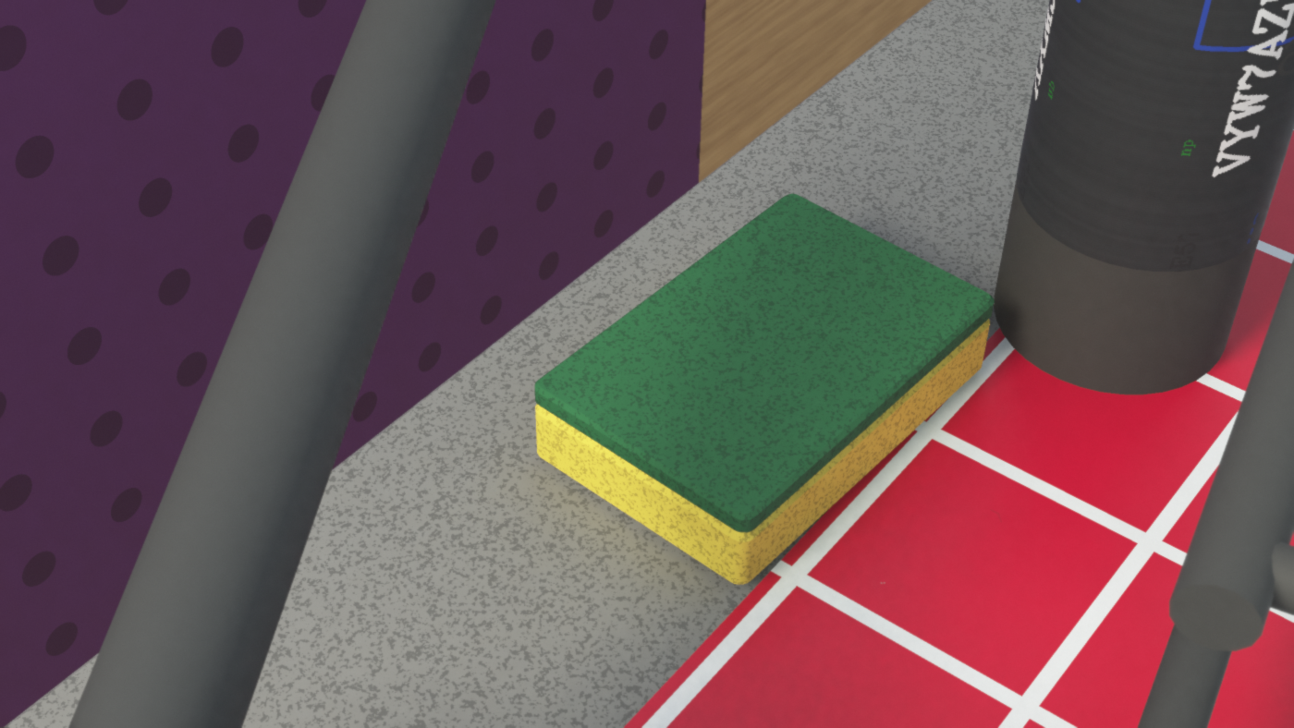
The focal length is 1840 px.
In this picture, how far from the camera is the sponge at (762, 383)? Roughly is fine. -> 17 in
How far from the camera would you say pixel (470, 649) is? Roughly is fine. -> 16 in
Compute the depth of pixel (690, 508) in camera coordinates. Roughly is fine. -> 16 in
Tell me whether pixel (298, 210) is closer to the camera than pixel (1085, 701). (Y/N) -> Y
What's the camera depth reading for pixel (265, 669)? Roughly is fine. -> 15 in
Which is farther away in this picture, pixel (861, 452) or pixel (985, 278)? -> Pixel (985, 278)
